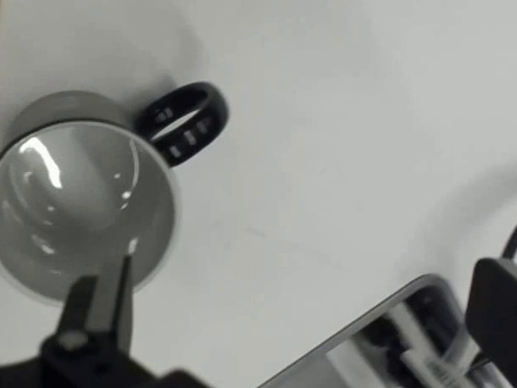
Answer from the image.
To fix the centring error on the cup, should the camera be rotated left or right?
left
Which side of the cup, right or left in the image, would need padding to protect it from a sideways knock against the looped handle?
right
